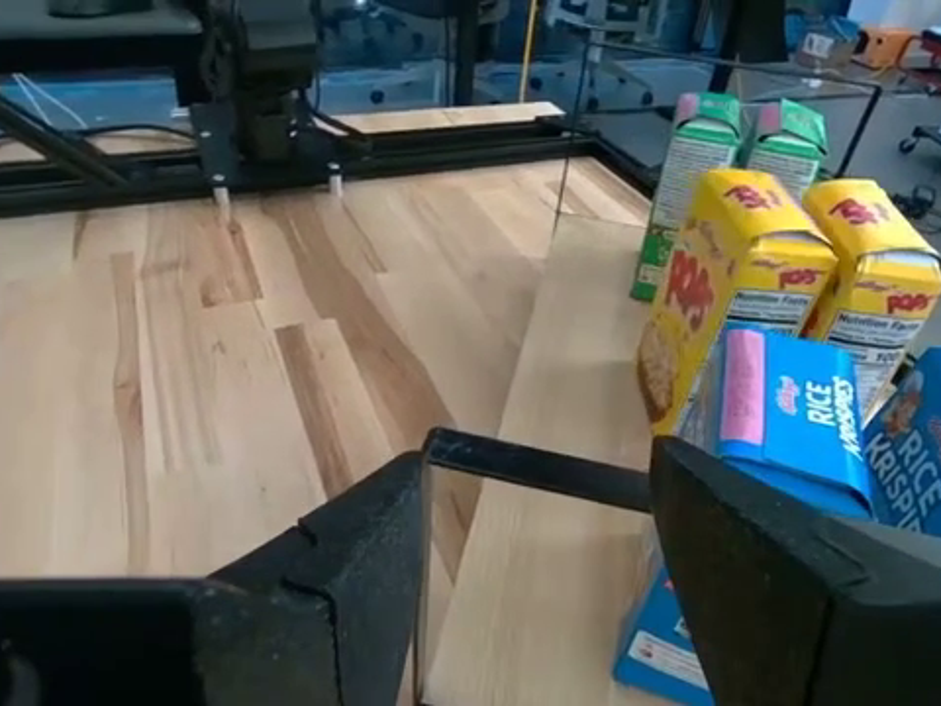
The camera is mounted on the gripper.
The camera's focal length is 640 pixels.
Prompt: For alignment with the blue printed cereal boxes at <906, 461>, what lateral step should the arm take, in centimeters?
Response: Roughly 13.1 cm to the right for the blue printed cereal boxes at <906, 461>.

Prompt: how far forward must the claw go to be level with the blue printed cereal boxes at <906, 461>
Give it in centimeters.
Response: 9.0 cm more.

